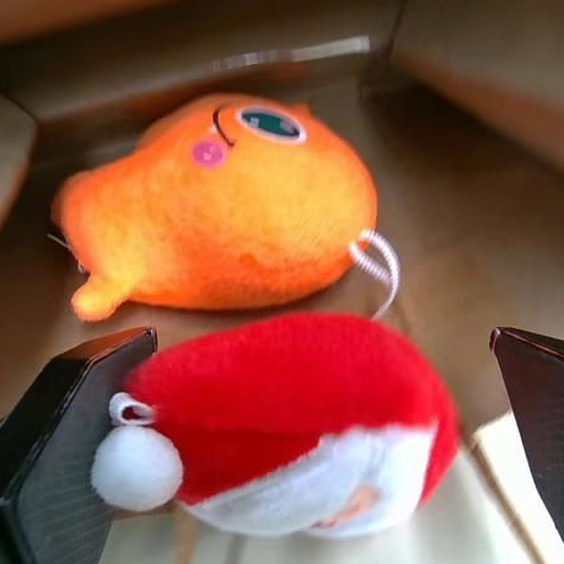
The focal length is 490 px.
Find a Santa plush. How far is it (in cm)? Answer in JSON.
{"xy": [301, 423], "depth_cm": 8.5}
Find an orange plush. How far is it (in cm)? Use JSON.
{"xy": [238, 203], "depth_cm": 13.4}
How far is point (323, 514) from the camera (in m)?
0.083
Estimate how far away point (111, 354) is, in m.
0.082
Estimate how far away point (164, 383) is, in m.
0.082
